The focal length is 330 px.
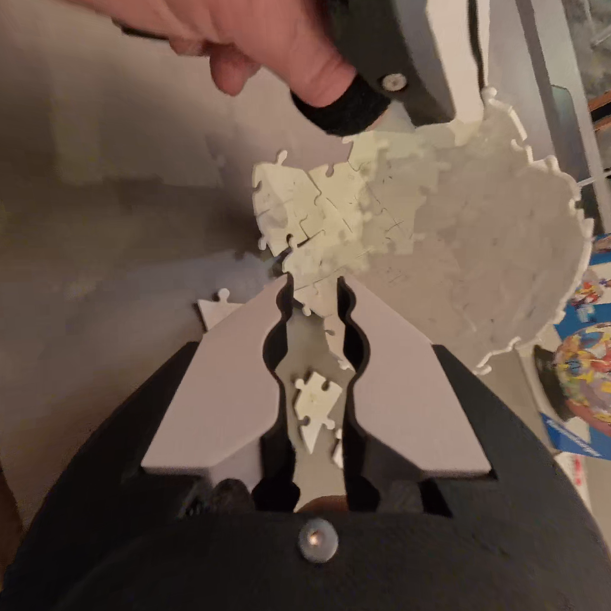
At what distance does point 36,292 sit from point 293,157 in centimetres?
14.8

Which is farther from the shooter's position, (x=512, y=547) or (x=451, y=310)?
(x=451, y=310)

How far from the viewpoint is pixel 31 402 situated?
12.6 cm

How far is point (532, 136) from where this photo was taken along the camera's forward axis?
39.2cm

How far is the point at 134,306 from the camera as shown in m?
0.15

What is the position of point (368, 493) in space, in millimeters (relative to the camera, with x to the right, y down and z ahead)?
(37, 108, 188)

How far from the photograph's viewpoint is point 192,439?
69 millimetres

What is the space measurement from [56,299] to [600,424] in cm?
40.0

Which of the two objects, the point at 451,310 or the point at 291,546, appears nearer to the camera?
the point at 291,546

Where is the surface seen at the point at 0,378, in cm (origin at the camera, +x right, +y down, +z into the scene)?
(-10.9, 2.6, 12.3)

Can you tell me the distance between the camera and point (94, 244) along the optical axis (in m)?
0.14

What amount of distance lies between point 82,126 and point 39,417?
12.1 cm

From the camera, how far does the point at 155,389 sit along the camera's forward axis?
8.0 cm

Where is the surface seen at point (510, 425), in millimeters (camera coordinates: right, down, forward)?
(44, 26, 70)

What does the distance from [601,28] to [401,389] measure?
483.4 centimetres

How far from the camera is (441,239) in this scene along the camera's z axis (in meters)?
0.17

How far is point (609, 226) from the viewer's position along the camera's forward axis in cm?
50.5

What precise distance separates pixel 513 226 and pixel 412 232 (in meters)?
0.05

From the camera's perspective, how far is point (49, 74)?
0.475 ft

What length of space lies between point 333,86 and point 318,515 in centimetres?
10.8

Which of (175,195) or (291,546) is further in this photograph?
(175,195)
